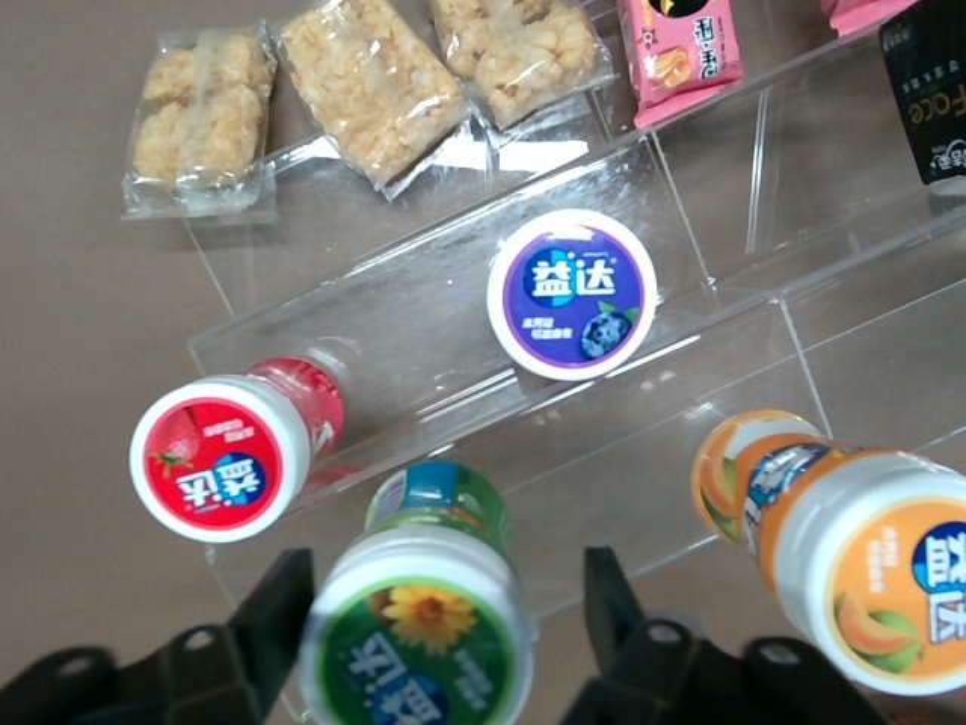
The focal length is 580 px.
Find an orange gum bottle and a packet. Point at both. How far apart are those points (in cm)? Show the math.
Orange gum bottle: at (853, 532), depth ≈ 13.1 cm
Packet: at (679, 41), depth ≈ 27.5 cm
Gap across the image ≈ 19.2 cm
Depth gap = 27.5 − 13.1 = 14.4 cm
Total distance = √(gap across the image² + depth gap²) = √(19.2² + 14.4²) = 24.0 cm
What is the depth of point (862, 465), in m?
0.14
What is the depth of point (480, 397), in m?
0.36
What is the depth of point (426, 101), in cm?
29.0
